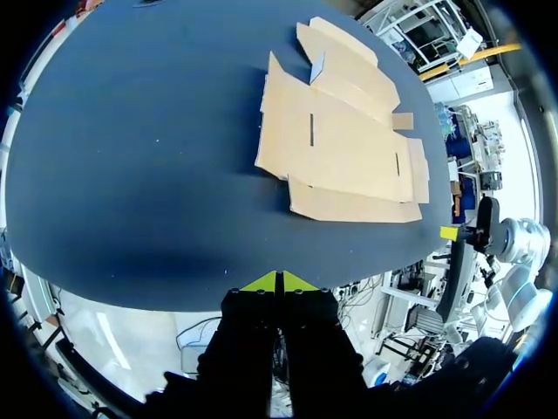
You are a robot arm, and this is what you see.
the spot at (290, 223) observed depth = 19cm
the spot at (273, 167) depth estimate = 16cm
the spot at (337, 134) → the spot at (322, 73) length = 10cm
